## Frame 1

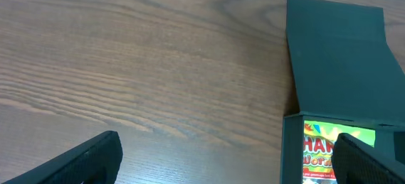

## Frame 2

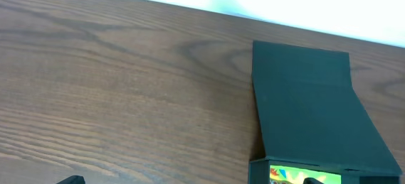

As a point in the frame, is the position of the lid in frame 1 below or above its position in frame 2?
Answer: above
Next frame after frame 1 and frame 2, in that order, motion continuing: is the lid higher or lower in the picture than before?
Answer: lower
